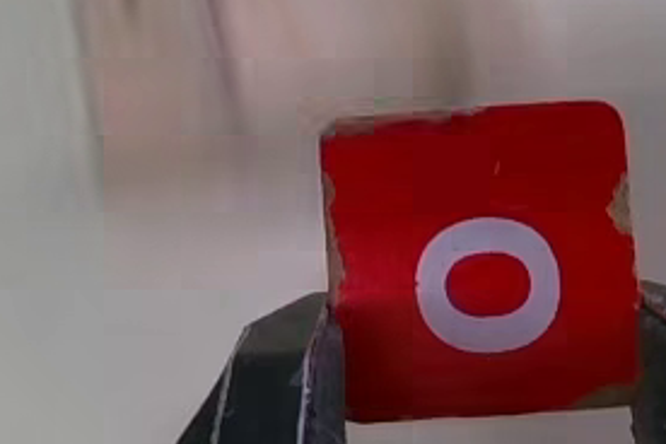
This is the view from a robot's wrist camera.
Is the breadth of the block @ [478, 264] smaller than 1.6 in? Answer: Yes
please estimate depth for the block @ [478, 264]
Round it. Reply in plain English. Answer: Measured from the camera, the block @ [478, 264] is 4 in away.
